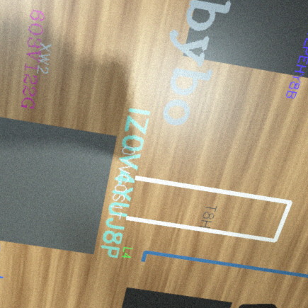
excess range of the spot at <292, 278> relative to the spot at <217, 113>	4 centimeters
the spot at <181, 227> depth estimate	20 centimeters
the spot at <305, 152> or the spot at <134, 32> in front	the spot at <134, 32>
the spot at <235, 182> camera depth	19 centimeters
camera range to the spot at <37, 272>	19 centimeters
